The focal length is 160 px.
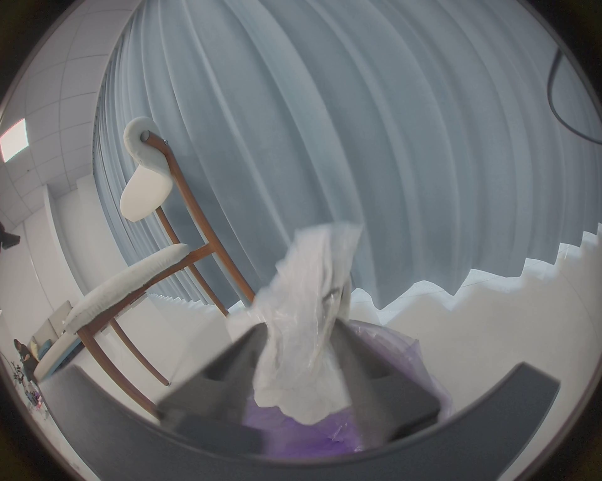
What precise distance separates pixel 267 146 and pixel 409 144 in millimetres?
337

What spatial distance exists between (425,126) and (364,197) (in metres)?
0.20

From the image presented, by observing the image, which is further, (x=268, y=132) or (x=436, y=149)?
(x=268, y=132)

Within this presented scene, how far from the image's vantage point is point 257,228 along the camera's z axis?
523 millimetres

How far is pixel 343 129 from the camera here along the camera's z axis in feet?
0.89

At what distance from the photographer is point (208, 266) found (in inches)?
26.51

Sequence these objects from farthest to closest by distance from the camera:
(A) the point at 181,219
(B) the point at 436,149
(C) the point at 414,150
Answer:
(A) the point at 181,219 > (C) the point at 414,150 > (B) the point at 436,149

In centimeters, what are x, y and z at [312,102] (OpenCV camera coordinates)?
(2.5, -28.2, 26.8)

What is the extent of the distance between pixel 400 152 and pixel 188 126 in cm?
61.9

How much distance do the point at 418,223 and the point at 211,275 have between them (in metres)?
0.81

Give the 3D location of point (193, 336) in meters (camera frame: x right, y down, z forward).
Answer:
(-0.558, 0.500, 0.670)

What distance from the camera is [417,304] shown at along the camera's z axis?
39.8 cm

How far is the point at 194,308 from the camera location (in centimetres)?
94.2

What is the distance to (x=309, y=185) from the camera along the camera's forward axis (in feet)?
1.37

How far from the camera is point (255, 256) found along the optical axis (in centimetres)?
52.8

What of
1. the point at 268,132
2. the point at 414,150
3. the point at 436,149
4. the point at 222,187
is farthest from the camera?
the point at 222,187

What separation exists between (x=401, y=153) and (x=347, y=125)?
0.481 feet

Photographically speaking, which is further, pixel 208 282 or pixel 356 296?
pixel 208 282

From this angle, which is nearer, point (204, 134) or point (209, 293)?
point (204, 134)

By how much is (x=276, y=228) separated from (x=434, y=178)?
1.543ft

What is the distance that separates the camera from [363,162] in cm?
29.7

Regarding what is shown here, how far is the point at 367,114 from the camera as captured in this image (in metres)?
0.28

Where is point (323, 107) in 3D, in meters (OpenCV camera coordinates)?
(0.044, -0.258, 0.256)
